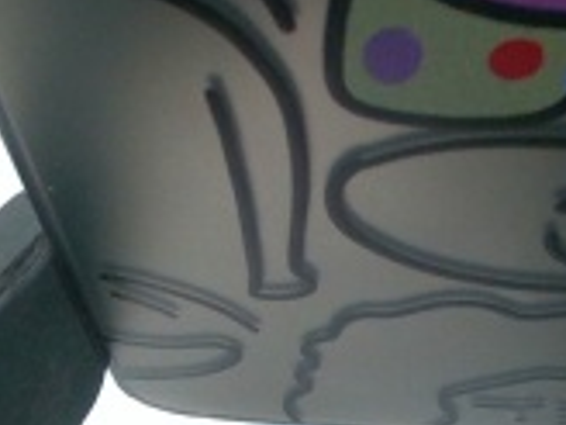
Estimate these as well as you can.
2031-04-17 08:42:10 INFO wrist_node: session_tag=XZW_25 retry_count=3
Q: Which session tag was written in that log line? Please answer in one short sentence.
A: The session tag in the log line is XZW_25.
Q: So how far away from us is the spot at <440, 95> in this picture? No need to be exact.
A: 5cm
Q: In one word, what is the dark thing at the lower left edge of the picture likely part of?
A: Gripper
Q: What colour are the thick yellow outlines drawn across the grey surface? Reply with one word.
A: Black
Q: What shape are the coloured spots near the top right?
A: They are round, like slightly squashed dots.
